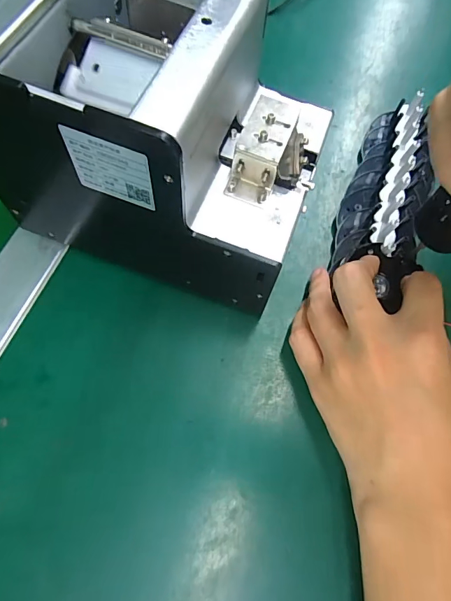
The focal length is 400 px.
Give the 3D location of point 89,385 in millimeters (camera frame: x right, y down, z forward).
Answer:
(-83, 52, 260)

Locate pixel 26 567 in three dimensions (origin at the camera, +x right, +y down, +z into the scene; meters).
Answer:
(-0.102, 0.139, 0.222)

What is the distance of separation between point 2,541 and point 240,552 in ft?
0.42

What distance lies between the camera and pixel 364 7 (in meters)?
0.41

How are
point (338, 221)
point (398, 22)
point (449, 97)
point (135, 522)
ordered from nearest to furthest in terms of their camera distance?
point (449, 97)
point (135, 522)
point (338, 221)
point (398, 22)

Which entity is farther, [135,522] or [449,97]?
[135,522]

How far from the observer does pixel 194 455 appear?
249 mm

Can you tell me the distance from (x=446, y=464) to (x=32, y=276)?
0.27m

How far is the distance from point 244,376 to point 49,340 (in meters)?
0.13

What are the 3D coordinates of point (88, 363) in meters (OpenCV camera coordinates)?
(-0.085, 0.039, 0.265)

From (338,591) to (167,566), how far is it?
95 millimetres

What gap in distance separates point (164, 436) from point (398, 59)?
416mm

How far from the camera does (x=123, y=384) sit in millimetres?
263

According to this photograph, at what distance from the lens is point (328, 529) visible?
0.763ft

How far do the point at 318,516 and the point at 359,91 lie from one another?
0.36 metres

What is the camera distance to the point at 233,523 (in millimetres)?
234

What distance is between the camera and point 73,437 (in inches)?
9.77

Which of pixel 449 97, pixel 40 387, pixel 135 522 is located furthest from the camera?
pixel 40 387

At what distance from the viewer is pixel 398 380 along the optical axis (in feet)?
0.64

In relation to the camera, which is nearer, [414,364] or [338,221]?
[414,364]

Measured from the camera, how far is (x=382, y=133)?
34.0 centimetres

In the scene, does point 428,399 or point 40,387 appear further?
point 40,387

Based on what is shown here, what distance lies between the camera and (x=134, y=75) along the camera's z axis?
0.20 meters
